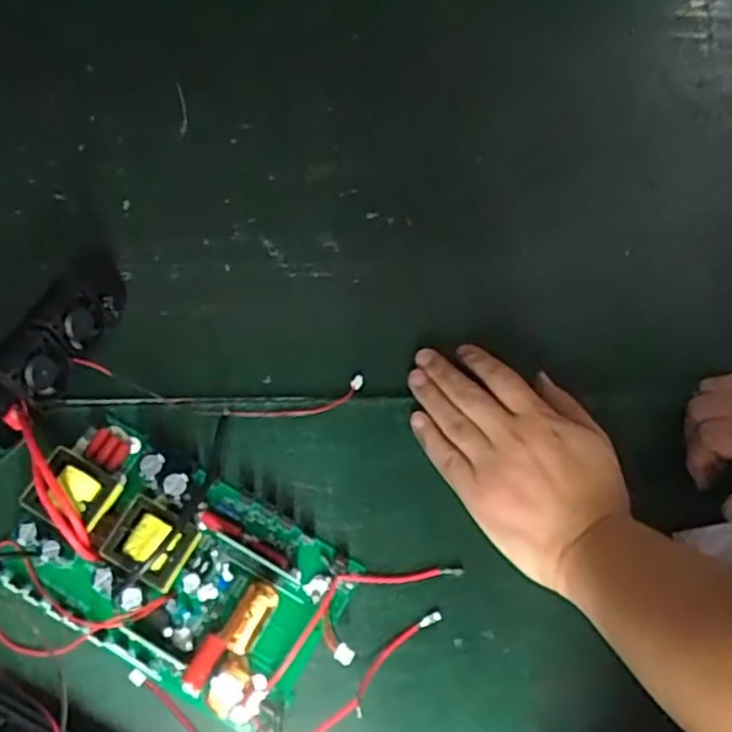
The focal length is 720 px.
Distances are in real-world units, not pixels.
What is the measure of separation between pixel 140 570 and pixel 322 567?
120mm

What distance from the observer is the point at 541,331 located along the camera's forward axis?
645 mm

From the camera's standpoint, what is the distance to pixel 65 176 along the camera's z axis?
59.7 centimetres

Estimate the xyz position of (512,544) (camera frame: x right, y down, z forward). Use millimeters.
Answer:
(95, 118, 475)

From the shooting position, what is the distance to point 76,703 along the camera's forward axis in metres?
0.415

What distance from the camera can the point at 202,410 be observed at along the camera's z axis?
20.00 inches

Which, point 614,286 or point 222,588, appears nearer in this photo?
point 222,588

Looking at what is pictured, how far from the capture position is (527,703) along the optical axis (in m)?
0.456

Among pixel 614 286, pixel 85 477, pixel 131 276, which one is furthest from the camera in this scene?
pixel 614 286

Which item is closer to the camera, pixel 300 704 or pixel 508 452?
pixel 300 704

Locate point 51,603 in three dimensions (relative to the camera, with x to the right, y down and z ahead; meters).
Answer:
(-0.201, 0.151, 0.428)

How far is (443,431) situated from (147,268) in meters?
0.262

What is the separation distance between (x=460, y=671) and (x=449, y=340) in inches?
10.30

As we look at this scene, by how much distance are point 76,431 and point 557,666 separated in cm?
36.6

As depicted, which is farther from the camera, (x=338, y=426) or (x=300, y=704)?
(x=338, y=426)

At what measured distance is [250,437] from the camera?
50.1 centimetres

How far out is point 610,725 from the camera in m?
0.455

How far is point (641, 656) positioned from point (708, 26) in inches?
25.56

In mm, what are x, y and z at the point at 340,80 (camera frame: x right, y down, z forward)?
(-43, -411, 1100)

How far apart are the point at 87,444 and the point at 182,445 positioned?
64 millimetres

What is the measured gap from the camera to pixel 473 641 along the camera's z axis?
1.535 feet

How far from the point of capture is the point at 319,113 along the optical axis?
1122 mm

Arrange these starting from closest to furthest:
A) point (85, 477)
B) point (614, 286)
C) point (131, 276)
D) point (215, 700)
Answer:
point (215, 700) < point (85, 477) < point (131, 276) < point (614, 286)
